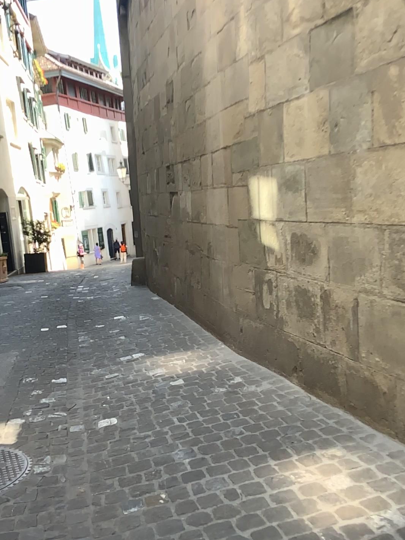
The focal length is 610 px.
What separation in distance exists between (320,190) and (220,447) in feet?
4.76

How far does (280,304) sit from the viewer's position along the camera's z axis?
12.8 ft

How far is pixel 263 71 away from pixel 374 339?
1.85 meters

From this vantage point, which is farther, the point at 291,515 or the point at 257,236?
the point at 257,236

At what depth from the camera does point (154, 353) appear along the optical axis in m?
4.95

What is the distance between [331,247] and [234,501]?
143 cm

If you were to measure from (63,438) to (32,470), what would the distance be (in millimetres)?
382

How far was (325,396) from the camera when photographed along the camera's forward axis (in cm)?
344

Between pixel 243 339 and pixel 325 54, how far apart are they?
217 cm

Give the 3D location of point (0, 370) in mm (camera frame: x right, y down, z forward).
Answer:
(-1612, 803, 4843)

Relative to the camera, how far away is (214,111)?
4733mm

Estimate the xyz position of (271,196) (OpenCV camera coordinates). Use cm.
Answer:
(44, -46, 386)

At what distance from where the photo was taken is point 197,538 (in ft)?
7.42

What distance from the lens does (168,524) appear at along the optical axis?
93.7 inches

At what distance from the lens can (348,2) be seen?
9.49 ft

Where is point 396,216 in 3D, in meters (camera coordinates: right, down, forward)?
(0.86, -0.24, 2.71)

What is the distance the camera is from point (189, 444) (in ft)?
10.1

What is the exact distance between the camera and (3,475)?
9.69ft

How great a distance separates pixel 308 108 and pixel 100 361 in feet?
8.66
